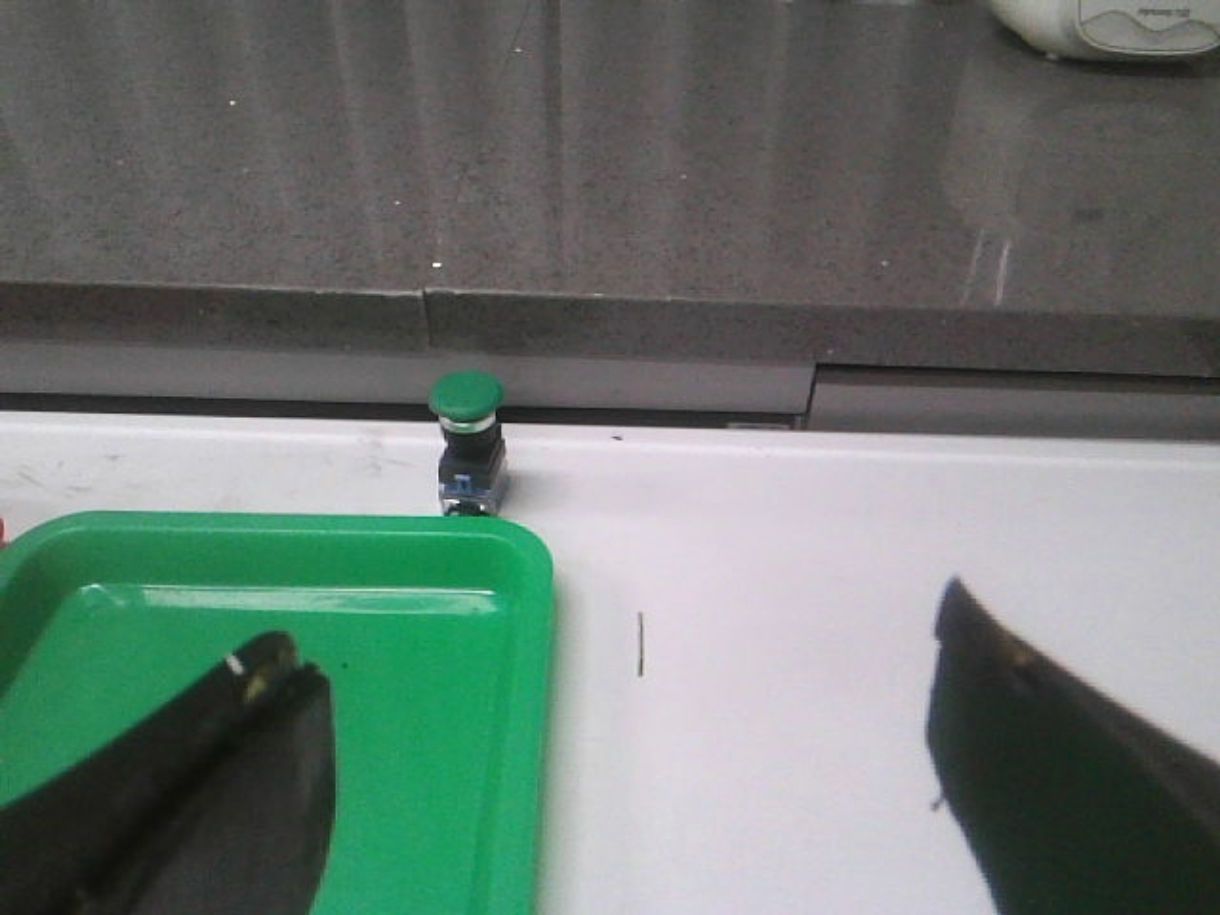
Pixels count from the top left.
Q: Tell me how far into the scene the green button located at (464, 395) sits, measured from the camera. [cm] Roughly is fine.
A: 48cm
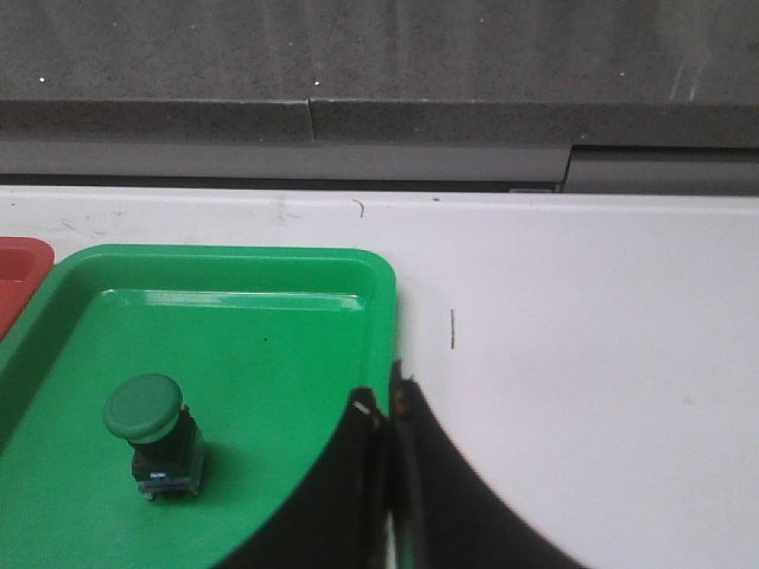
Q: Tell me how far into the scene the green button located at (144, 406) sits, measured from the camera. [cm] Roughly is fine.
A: 29cm
